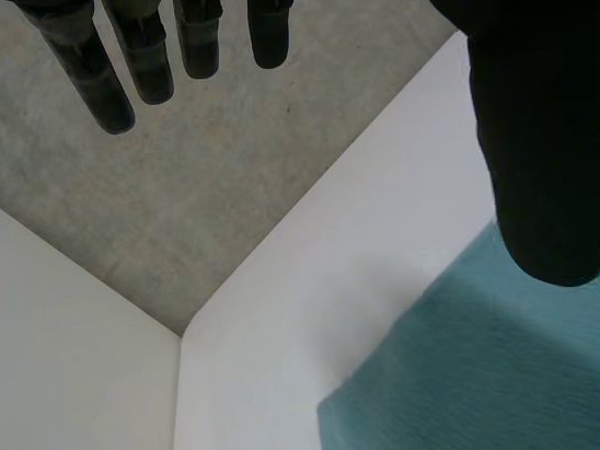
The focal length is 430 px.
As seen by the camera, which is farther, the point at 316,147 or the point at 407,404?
the point at 316,147

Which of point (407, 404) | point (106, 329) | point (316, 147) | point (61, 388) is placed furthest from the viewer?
point (316, 147)

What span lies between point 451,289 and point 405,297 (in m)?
0.04

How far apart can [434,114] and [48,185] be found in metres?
0.50

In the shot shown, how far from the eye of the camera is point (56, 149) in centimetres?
55.0

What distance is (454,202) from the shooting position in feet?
1.13

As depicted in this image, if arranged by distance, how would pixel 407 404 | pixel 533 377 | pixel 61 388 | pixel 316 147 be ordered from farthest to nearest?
pixel 316 147, pixel 61 388, pixel 407 404, pixel 533 377

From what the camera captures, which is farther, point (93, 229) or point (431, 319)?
point (93, 229)

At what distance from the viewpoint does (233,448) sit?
338mm

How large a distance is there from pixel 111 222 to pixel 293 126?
0.29 m

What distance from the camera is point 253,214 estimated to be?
62.9 cm

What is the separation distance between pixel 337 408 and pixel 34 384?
0.867 ft

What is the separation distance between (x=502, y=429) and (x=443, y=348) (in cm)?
6.3

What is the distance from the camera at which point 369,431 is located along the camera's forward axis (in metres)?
0.24

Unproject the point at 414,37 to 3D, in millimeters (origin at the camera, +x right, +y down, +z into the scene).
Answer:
(163, -267, 617)

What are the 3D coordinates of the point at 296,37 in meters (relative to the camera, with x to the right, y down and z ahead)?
(-0.006, -0.254, 0.581)

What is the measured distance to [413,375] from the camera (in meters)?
0.25

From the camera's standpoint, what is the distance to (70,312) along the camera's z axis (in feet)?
1.56

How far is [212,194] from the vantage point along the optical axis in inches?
24.01

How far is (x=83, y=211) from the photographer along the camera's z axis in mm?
577

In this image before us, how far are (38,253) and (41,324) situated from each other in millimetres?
137

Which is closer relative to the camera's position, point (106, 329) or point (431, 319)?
point (431, 319)

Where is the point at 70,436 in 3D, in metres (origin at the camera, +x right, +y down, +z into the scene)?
(-0.188, 0.174, 0.342)
